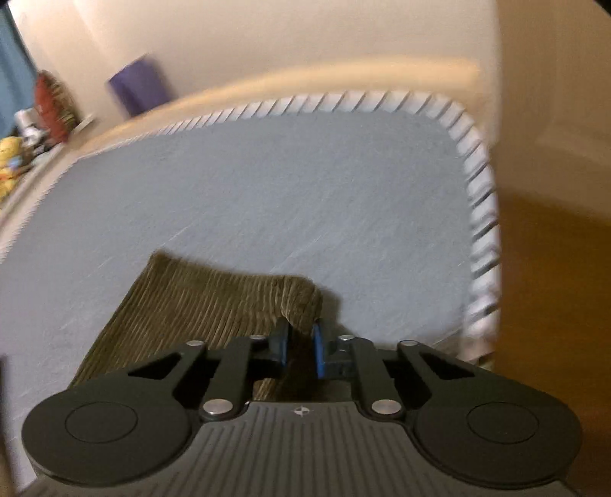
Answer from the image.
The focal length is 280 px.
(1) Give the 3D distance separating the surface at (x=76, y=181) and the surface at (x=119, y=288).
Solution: 72.3 centimeters.
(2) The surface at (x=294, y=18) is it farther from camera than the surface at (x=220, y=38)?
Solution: No.
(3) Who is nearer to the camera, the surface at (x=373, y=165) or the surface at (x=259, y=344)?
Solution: The surface at (x=259, y=344).
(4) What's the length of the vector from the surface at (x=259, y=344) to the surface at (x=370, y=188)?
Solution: 21.5 centimeters.
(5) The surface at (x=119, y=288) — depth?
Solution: 29.3 centimeters.
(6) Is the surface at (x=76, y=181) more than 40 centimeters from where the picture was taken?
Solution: Yes.
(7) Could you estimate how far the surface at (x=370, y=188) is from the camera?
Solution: 27.1 centimeters.
